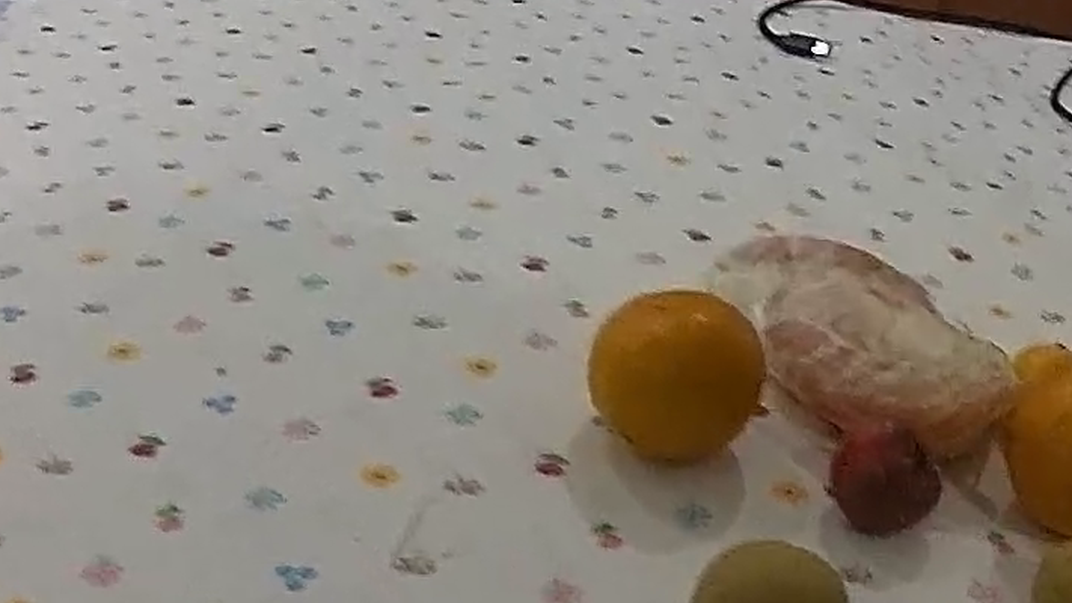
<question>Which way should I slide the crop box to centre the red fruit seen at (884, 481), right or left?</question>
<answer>right</answer>
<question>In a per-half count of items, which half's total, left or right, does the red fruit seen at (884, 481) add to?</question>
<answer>right</answer>
